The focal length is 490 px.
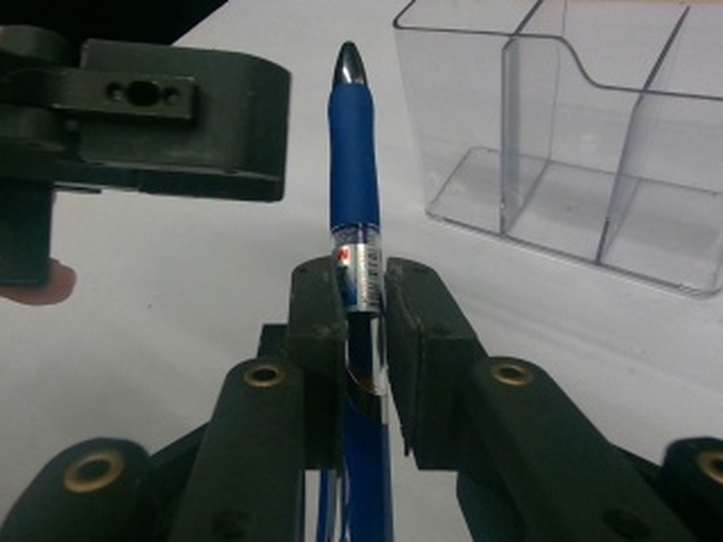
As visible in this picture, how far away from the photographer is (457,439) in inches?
3.00

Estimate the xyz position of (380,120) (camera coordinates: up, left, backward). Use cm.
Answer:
(9.5, -1.1, -31.4)

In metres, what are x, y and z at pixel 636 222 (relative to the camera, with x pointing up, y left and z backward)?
(0.018, -0.100, -0.188)

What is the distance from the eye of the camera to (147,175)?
126 mm

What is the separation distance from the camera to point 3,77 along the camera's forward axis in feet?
0.24

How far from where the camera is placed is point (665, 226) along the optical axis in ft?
0.60

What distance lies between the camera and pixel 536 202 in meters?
0.21

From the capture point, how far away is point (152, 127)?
0.09 meters

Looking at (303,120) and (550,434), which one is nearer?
(550,434)

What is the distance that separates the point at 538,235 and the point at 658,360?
0.218ft

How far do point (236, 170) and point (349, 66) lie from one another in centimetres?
3.4

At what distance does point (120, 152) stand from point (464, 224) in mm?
184

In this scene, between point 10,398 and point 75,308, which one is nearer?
point 10,398

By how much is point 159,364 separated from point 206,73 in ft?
0.58

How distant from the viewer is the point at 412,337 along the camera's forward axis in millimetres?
78

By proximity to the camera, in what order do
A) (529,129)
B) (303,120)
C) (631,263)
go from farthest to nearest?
1. (303,120)
2. (631,263)
3. (529,129)

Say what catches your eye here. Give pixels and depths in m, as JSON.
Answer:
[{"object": "blue pen", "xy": [353, 170], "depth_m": 0.095}]

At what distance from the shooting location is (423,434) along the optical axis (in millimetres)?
78
